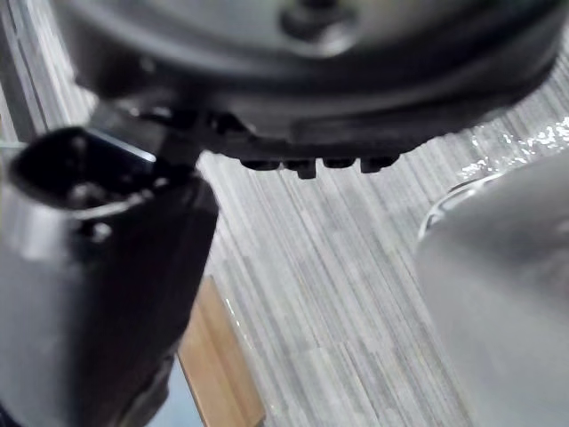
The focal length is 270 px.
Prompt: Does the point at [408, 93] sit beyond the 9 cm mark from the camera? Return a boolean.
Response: False

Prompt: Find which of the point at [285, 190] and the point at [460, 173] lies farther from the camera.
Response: The point at [285, 190]

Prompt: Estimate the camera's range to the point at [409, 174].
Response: Approximately 67.6 cm

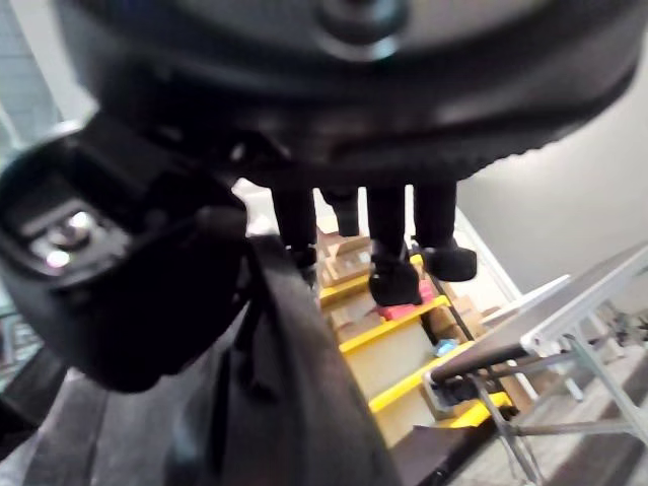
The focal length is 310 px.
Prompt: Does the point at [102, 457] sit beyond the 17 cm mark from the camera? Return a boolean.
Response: False

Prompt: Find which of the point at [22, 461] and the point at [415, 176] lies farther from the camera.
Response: The point at [22, 461]

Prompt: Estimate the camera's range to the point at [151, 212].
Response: Approximately 5.3 cm

